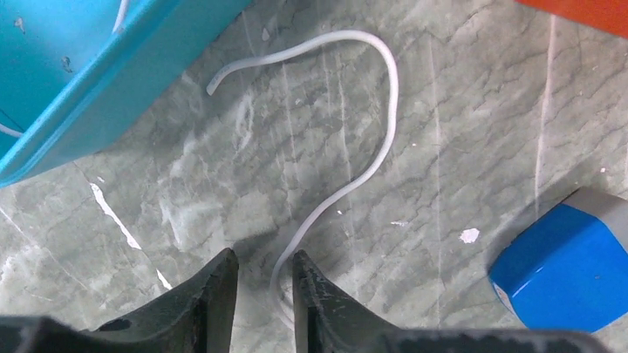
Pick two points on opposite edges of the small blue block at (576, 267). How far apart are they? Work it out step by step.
Actual size: about 4.5 cm
Edge pixels: (542, 218), (613, 319)
Size in the image = sqrt((613 - 542)^2 + (319 - 218)^2) = 123 px
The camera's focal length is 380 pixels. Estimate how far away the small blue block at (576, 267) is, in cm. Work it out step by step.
Depth = focal length * actual size / size in the image = 380 * 4.5 / 123 = 13.9 cm
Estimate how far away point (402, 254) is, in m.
0.154
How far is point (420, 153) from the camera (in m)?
0.141
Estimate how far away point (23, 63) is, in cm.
12.6
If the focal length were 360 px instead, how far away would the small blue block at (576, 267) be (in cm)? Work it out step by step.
Depth = focal length * actual size / size in the image = 360 * 4.5 / 123 = 13.2 cm
